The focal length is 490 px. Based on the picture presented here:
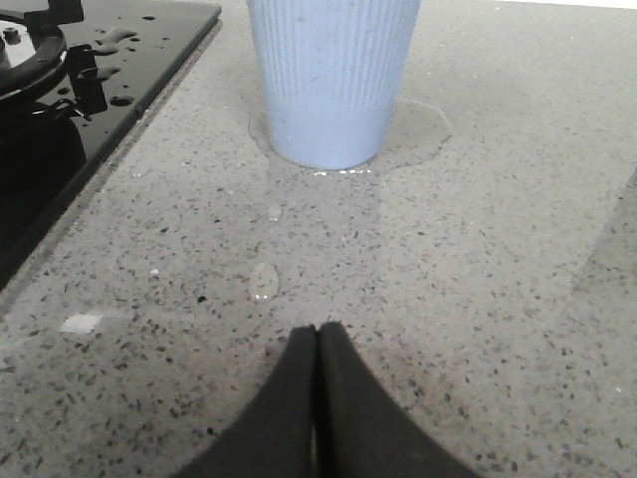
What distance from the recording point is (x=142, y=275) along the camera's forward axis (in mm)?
168

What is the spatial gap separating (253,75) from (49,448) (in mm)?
245

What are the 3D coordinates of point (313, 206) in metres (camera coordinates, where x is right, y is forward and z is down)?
(-0.004, 0.205, -0.009)

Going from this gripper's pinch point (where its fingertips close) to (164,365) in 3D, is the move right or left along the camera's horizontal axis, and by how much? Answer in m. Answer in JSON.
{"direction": "left", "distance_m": 0.046}

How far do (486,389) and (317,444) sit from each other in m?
0.06

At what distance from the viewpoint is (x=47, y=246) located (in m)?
0.18

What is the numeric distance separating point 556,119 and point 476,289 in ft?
0.53

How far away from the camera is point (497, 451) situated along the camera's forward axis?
4.92 inches

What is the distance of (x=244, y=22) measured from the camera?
1.283 feet

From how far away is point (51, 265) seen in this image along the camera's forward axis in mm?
170

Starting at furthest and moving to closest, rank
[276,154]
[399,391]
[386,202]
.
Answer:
[276,154] > [386,202] > [399,391]

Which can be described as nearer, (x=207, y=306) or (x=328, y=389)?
(x=328, y=389)

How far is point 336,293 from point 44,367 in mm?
89

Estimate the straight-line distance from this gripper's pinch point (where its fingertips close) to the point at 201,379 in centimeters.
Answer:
4.1

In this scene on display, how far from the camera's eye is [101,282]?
16.5 cm

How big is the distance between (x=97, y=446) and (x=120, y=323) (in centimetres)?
4.0

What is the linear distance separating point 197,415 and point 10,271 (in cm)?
8.6

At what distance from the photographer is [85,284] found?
0.16 metres

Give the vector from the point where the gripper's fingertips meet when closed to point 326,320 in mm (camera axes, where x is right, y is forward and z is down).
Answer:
(1, 39, -2)

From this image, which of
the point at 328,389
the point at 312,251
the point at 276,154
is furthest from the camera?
the point at 276,154

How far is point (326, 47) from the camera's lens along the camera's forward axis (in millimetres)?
178

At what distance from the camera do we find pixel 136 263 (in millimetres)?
172

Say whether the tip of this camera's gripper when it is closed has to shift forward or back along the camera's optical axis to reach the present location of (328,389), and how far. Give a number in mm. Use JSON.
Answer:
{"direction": "back", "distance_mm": 31}

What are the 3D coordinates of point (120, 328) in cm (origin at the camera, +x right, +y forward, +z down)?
(-6.2, 15.0, 3.0)

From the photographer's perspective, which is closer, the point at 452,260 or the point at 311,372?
the point at 311,372

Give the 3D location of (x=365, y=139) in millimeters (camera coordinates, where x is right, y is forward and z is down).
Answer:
(19, 217, -39)

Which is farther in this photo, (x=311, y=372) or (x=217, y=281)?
(x=217, y=281)
